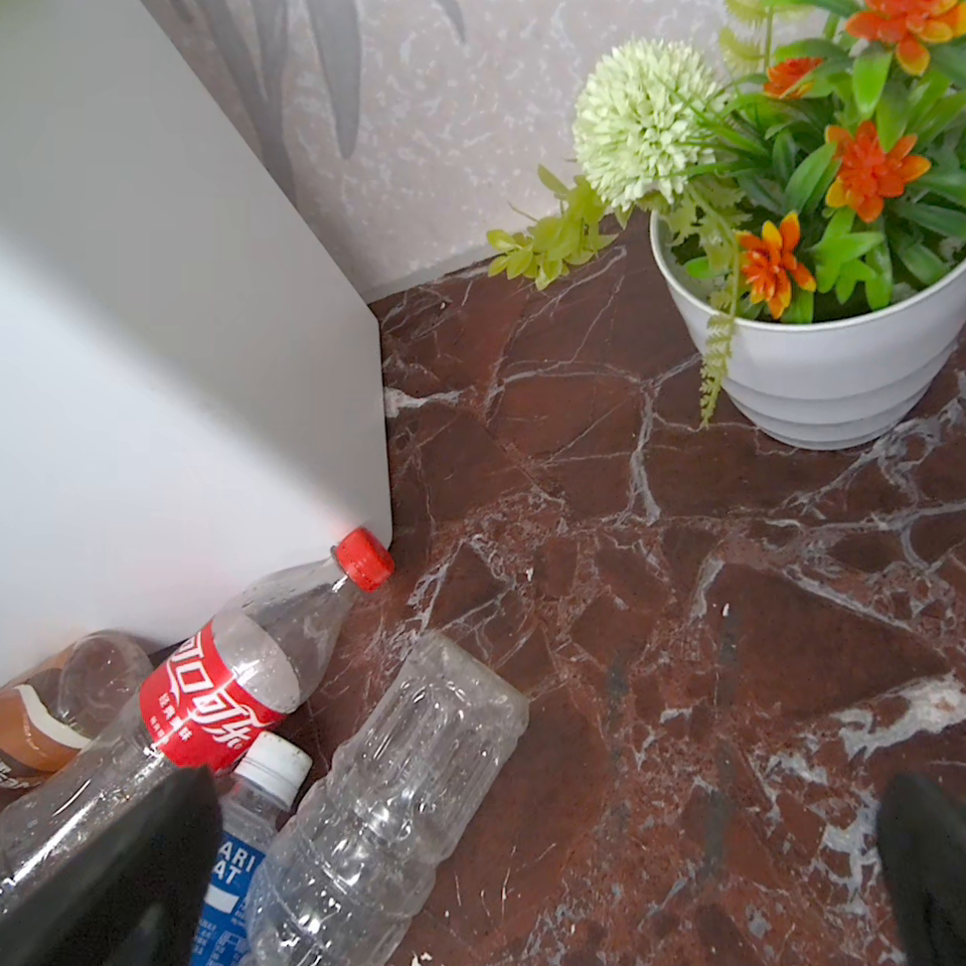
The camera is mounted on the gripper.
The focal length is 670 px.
To slide the red-label bottle @ (x=214, y=694) away from the centre of the photo, which side of it should I push, right or left?
right
Which is nearer to bumping into the bottom border of the picture: the red-label bottle @ (x=214, y=694) or the blue-label bottle @ (x=243, y=858)?
the blue-label bottle
If the blue-label bottle @ (x=243, y=858) were shoved to the left across the picture, would it head toward the edge or the middle?
the edge
Scanning the photo bottom row first and moving up, which gets encountered later, the red-label bottle @ (x=214, y=694) or the blue-label bottle @ (x=243, y=858)?
the red-label bottle
Should someone push the blue-label bottle @ (x=243, y=858) rightward, as the camera sees it, to bring it within the gripper's reach?
yes
